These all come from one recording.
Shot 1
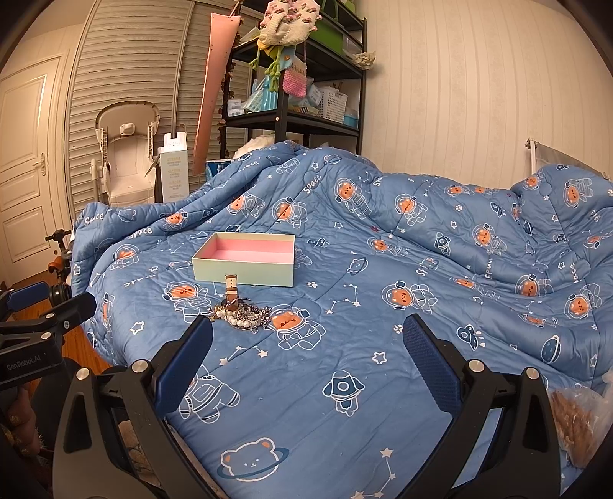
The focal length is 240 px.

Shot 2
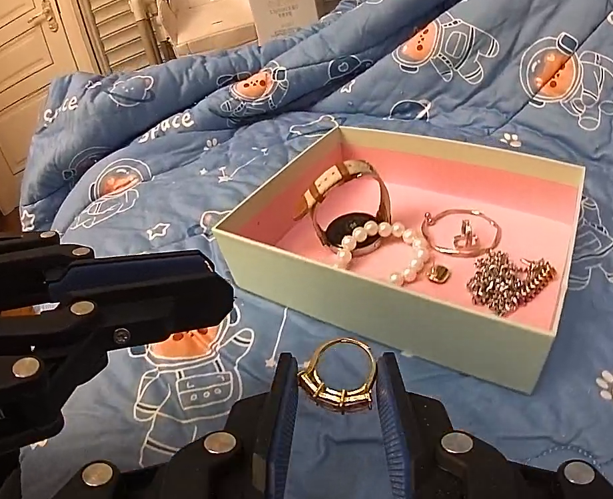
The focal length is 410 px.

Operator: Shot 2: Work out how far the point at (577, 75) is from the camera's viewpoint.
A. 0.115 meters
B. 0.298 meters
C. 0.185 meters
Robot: B
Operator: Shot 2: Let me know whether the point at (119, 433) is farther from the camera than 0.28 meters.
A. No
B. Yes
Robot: A
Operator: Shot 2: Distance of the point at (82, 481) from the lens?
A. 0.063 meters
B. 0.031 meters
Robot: A
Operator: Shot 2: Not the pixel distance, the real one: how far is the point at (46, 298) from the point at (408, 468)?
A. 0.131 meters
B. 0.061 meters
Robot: A
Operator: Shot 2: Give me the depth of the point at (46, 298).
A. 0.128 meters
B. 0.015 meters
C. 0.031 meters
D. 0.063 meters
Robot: A
